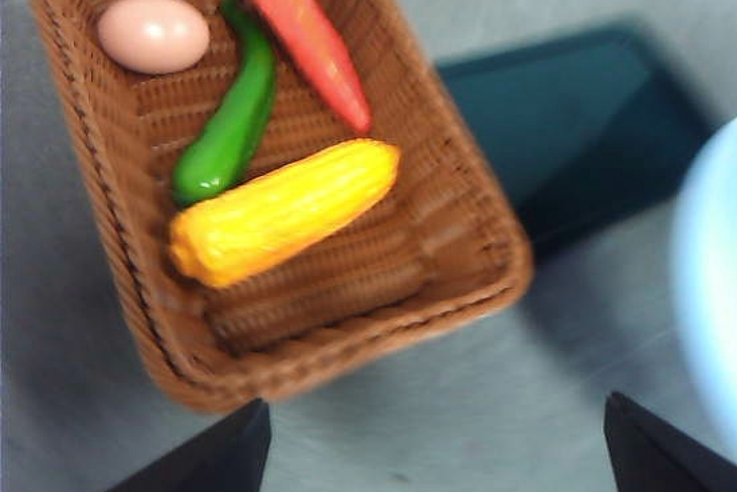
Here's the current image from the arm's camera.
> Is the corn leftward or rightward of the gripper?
left
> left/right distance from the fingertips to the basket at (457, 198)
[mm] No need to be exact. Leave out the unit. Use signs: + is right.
9
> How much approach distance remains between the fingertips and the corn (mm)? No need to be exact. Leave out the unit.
194
